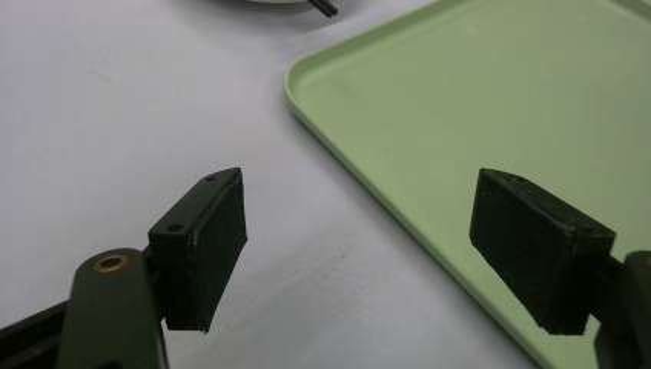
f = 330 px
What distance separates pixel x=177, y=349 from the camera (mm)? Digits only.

135

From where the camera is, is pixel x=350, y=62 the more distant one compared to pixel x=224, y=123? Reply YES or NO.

YES

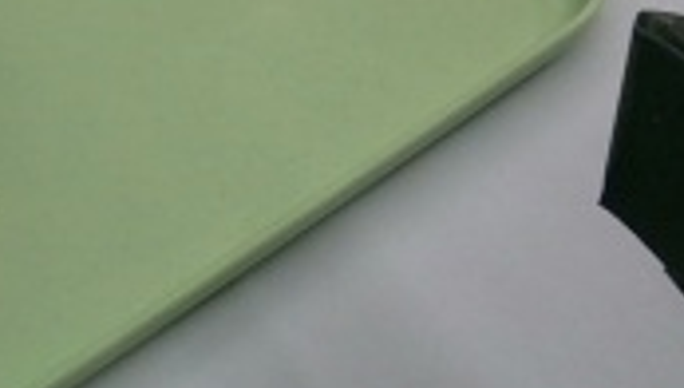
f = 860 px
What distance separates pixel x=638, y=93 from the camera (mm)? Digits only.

101

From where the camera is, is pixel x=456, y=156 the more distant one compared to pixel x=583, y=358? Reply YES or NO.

YES

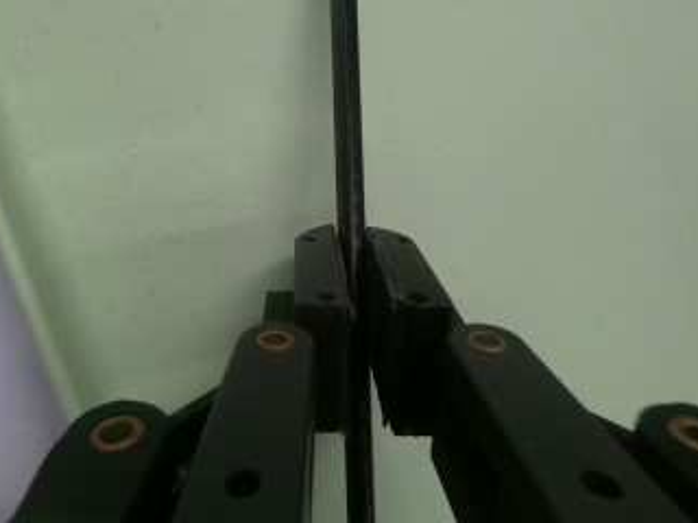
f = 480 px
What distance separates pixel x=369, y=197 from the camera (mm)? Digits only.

120

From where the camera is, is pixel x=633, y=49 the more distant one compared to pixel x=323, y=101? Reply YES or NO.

YES

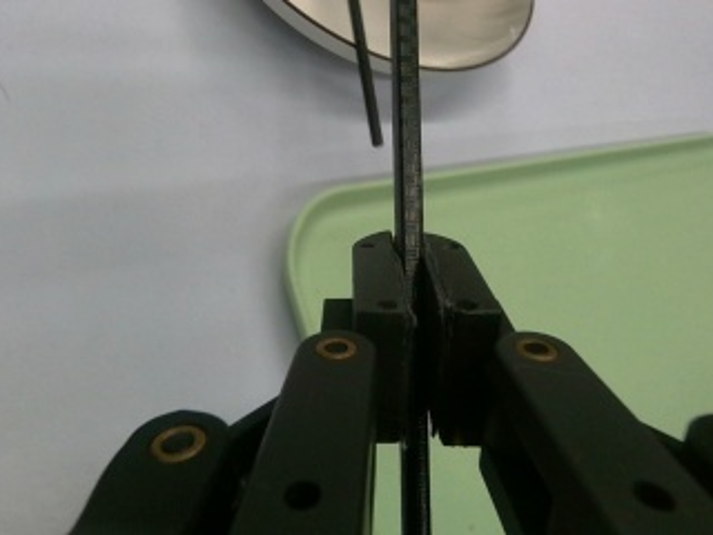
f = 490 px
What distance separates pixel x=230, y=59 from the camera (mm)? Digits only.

211

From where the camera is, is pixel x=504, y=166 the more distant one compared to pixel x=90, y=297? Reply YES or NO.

YES

